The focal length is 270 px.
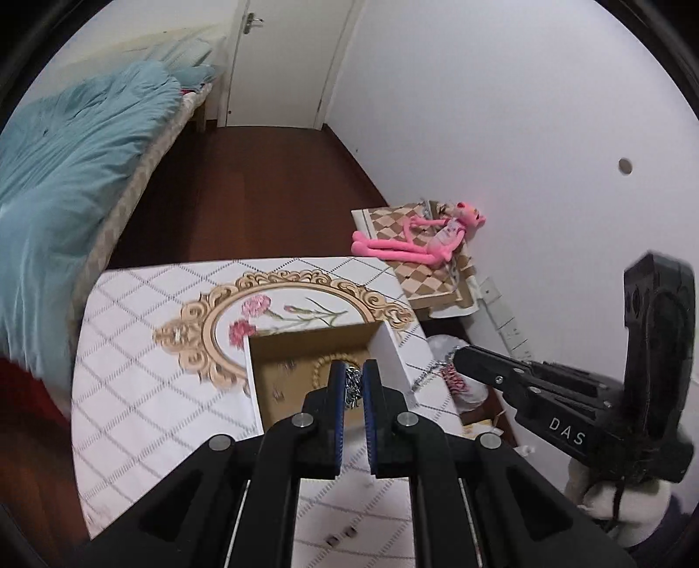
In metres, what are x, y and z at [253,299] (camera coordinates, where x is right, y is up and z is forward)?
(-0.148, -0.002, 0.390)

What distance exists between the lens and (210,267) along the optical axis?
15.69 inches

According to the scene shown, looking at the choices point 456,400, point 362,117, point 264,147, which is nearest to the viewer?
point 456,400

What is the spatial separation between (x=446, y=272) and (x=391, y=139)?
2.750 feet

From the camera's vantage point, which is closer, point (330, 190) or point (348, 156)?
point (330, 190)

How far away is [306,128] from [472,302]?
2097mm

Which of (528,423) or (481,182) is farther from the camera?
(481,182)

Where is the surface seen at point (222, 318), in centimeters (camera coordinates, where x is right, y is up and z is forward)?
(-18.6, -3.0, 35.5)

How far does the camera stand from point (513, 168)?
2.236ft

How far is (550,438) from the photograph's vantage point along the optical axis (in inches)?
3.30

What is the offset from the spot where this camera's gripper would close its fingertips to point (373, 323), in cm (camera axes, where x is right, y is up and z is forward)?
(2.9, 0.2, 21.1)

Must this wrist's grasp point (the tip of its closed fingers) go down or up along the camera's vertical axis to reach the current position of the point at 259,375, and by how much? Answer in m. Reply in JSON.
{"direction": "down", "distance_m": 0.065}

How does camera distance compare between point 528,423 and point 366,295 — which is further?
point 366,295

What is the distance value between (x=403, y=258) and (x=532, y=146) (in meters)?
0.593

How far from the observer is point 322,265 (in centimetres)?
47.1

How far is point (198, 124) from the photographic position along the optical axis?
1532mm

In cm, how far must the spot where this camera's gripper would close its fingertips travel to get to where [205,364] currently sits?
26.5

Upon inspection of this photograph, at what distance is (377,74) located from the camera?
1.233 meters

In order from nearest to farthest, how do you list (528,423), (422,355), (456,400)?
(528,423)
(422,355)
(456,400)

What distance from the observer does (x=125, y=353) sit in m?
0.269

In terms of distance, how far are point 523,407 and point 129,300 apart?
1.580 feet

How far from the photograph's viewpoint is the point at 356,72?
4.715ft

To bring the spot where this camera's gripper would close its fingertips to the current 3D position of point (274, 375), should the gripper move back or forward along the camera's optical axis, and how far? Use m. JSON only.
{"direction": "forward", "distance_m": 0.198}

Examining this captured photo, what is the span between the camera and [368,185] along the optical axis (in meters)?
1.531

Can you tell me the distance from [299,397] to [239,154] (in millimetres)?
1729

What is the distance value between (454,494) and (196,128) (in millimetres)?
2416

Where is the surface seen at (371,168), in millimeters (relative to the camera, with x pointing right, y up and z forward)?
(125, 781, 1497)
